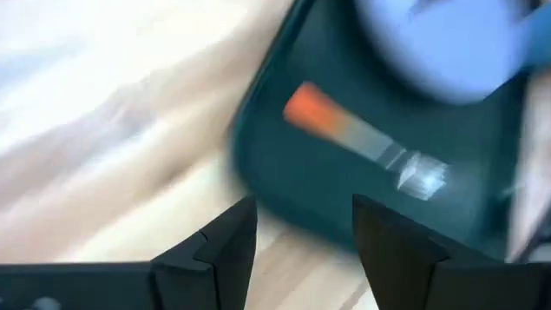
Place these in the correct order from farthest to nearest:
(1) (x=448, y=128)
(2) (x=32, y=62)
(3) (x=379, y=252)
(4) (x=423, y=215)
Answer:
(1) (x=448, y=128) > (4) (x=423, y=215) > (2) (x=32, y=62) > (3) (x=379, y=252)

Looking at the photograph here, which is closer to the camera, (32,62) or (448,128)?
(32,62)

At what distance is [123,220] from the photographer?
0.673 feet

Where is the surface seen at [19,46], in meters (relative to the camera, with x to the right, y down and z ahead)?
(-0.178, -0.075, 0.196)

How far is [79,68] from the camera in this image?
20.8 centimetres

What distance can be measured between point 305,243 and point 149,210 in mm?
135

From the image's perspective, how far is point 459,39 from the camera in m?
0.35

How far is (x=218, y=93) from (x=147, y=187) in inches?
3.80

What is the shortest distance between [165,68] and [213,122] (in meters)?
0.06

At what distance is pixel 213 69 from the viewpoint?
0.25 m

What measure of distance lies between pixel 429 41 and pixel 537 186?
275 mm

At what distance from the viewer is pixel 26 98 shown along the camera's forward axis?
0.19 m

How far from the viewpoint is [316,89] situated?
282 mm

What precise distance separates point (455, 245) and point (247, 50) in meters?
0.24

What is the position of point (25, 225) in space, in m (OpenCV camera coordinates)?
(-0.165, 0.046, 0.184)

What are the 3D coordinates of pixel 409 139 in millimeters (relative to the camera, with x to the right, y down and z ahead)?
(153, -18, 320)

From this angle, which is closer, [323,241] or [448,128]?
[323,241]

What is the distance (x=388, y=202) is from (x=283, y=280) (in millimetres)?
138

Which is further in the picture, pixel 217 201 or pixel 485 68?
pixel 485 68

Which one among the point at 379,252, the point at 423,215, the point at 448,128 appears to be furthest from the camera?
the point at 448,128

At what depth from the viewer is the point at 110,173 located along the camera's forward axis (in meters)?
0.21

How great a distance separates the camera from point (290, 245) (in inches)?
9.80

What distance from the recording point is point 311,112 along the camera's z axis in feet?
0.91
